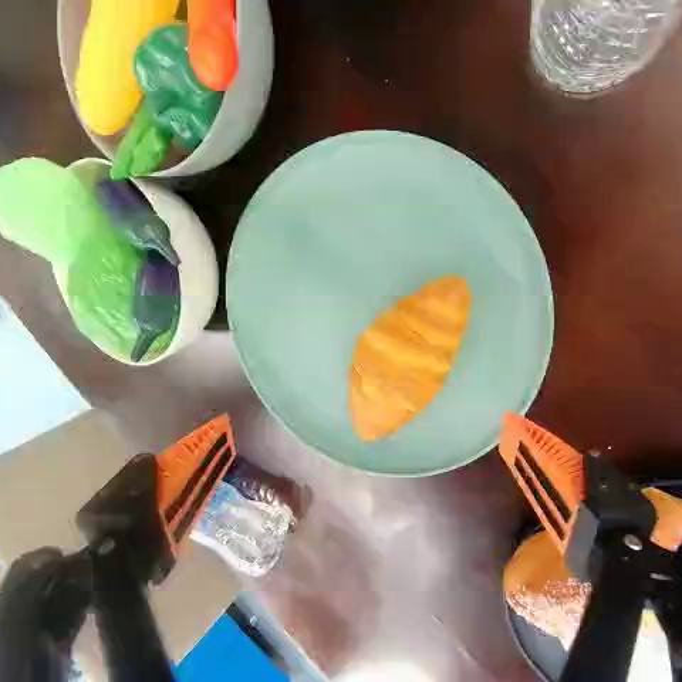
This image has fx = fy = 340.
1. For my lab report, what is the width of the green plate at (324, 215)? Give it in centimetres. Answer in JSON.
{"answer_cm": 25.2}
